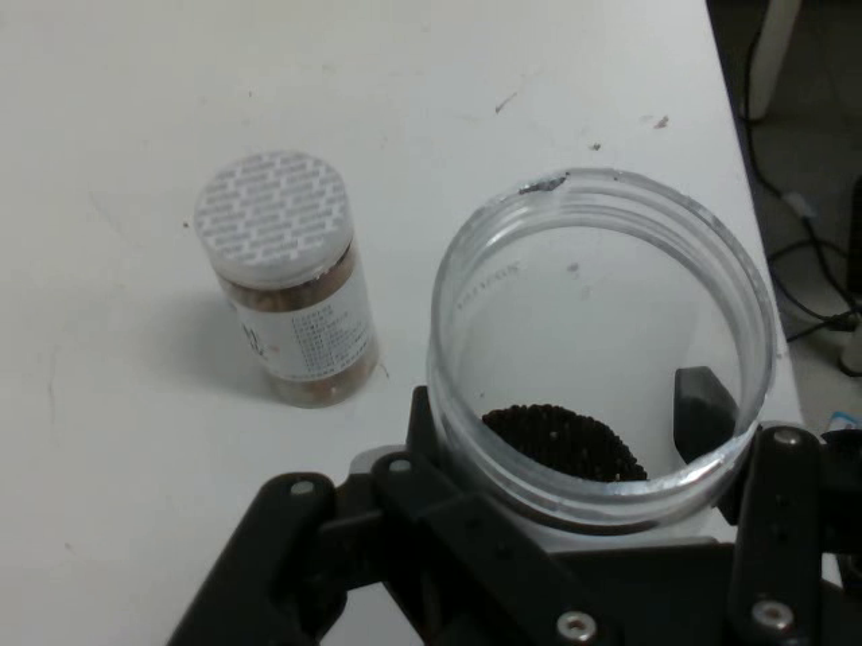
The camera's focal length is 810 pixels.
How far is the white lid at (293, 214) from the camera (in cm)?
32.7
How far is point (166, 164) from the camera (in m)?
0.523
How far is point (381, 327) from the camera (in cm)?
44.3
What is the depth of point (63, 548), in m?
0.384
